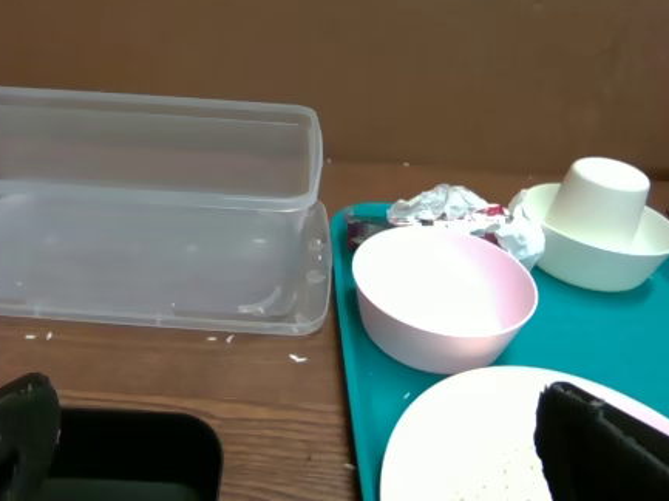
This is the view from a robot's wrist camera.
For the fingers to line up with the small cup @ (x=601, y=197), the hand should shift 232 mm to the right.
To line up with the white bowl @ (x=447, y=293), the gripper must shift right.
